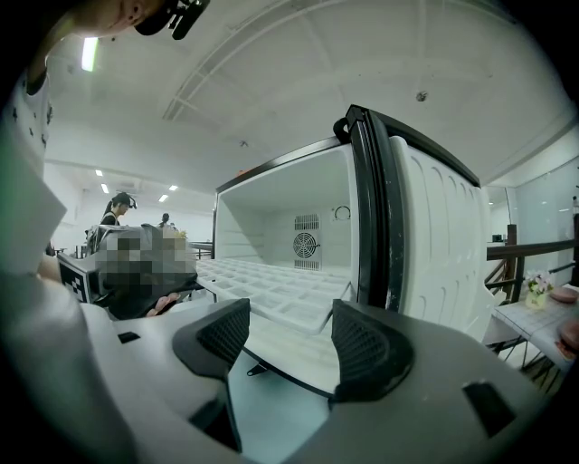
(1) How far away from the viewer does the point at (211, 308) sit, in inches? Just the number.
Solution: 2.7
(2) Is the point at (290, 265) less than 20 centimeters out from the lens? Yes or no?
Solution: No.
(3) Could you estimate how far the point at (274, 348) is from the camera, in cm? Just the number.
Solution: 26.9
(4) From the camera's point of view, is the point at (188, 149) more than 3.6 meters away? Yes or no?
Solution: No.
